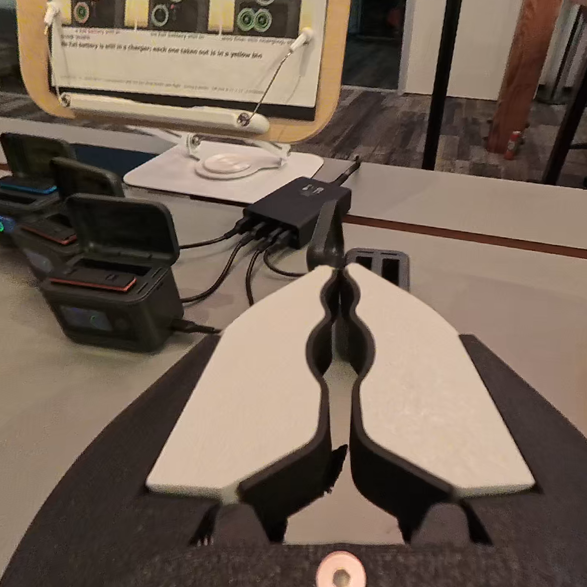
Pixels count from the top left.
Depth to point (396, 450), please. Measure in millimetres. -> Roughly 67 millimetres.
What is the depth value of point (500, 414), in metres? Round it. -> 0.07 metres or so.
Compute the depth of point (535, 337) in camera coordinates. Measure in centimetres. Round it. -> 29 centimetres, roughly.
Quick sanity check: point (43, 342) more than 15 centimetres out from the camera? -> yes
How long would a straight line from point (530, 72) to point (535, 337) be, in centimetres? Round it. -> Roughly 247 centimetres in a straight line.
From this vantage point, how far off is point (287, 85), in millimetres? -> 368 millimetres, roughly.
